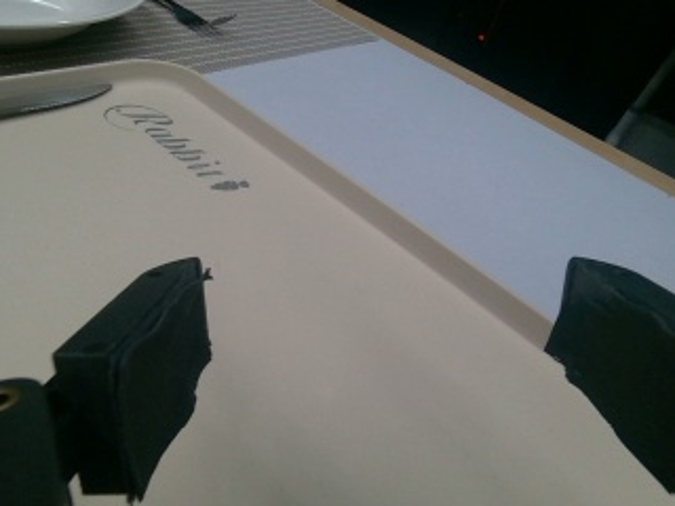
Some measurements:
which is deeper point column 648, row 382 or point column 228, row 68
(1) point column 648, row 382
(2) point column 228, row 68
(2)
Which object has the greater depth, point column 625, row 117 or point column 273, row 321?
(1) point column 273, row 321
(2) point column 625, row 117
(2)
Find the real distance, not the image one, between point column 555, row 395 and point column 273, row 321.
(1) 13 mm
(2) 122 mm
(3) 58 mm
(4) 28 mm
(2)
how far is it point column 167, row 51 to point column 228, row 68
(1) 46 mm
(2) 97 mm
(1)
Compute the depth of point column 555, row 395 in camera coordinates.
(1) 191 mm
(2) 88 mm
(1)
